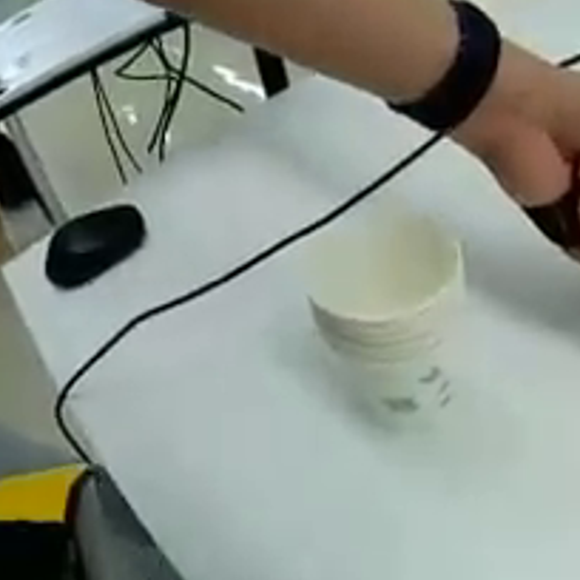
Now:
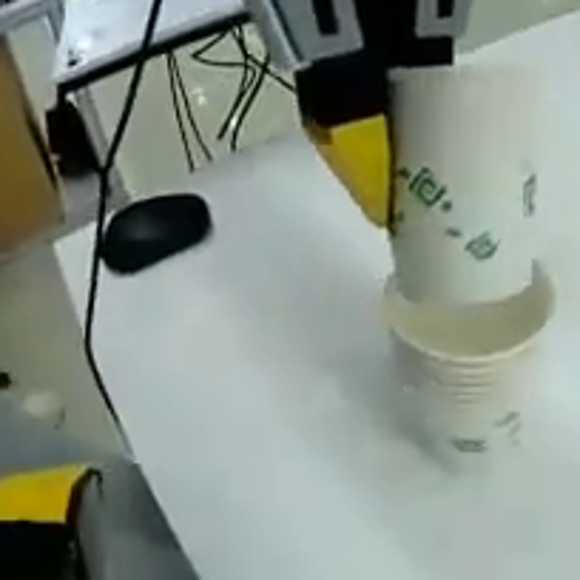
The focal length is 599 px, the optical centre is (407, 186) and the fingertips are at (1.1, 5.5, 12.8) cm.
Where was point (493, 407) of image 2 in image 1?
[420, 364]
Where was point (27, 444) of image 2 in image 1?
[5, 456]
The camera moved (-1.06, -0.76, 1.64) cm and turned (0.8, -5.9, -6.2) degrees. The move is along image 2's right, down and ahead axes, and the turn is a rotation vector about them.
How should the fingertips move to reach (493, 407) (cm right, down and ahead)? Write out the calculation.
In image 1: (420, 364)
Lens distortion: too large to triangulate
Depth ≈ 24.9 cm
Right of the camera ≈ 3.8 cm
Down from the camera ≈ 9.8 cm
From the fingertips = (right, down, depth) − fingertips = (3.8, 9.8, 24.9) − (1.1, 5.5, 12.8) = (2.7, 4.3, 12.1) cm
Between the fingers? no
